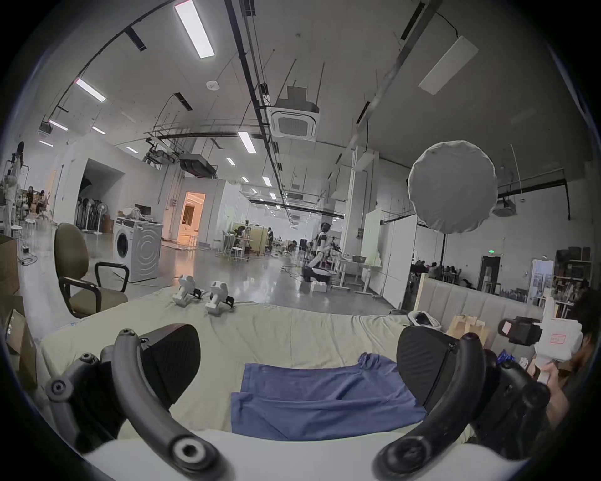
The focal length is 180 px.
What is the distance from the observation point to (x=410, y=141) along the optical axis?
15.524 feet

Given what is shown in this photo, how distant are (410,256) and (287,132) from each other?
11.517 feet

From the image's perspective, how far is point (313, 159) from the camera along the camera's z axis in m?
7.525

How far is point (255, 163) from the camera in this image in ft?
23.966

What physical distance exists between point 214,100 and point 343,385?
7086mm

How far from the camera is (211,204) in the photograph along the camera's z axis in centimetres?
668.1

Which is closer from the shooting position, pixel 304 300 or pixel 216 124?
pixel 304 300

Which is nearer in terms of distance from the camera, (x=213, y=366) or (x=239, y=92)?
(x=213, y=366)

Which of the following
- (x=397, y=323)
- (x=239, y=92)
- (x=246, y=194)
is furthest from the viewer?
(x=246, y=194)

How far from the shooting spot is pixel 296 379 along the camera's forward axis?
1.603 feet

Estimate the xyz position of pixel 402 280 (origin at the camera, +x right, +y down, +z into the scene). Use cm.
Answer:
(185.5, 71.3, 286.7)

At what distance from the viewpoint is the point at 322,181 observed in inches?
317.43

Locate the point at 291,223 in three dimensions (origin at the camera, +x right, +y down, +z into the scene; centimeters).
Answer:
(-38.2, -79.6, 783.5)

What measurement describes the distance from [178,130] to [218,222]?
454.0 centimetres

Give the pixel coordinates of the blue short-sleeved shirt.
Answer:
(319, 401)

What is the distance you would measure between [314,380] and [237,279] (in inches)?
134.45

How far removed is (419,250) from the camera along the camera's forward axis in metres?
7.050

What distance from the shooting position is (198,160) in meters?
5.497
